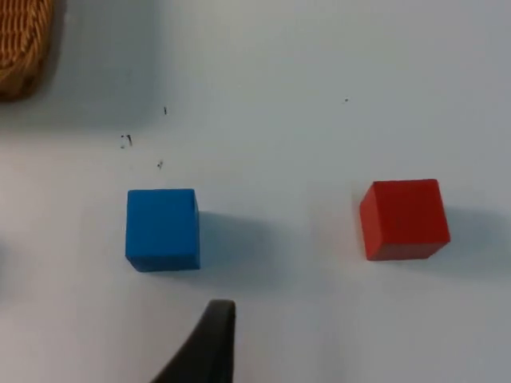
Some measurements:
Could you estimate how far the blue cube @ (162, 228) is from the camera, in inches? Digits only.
13.6
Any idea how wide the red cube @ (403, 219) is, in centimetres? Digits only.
6.7
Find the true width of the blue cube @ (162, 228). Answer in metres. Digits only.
0.051
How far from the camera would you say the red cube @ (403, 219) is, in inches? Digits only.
13.7
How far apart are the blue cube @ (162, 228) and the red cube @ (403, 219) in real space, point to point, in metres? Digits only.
0.172
